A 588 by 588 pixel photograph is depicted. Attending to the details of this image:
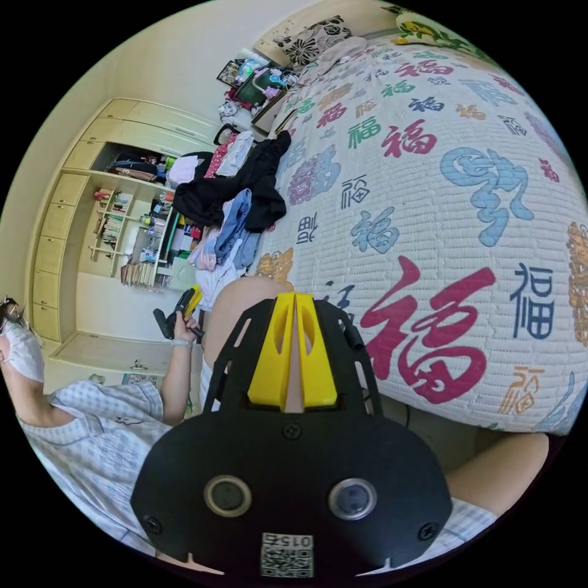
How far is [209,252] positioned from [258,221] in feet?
0.586

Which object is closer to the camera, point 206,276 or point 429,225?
point 429,225

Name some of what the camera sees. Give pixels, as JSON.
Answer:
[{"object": "patterned bedspread", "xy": [441, 202]}]

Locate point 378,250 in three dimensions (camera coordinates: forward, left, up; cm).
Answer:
(23.1, -12.2, 6.8)

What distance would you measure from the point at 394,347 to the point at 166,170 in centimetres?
269.6

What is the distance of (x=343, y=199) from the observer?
0.291 meters

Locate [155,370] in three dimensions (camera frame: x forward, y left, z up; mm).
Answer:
(1445, 1549, -817)

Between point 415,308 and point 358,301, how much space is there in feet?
0.272

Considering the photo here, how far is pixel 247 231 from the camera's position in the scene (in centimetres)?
51.0

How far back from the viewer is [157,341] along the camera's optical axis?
2035 millimetres

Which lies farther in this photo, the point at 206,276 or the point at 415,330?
the point at 206,276

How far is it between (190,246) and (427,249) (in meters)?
2.494

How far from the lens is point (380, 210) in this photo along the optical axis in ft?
0.764

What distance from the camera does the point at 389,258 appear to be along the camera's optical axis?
216 millimetres

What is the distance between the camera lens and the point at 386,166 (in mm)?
225

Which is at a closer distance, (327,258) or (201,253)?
(327,258)

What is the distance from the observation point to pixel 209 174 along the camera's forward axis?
3.684 feet

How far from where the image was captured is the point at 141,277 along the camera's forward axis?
1.485 meters
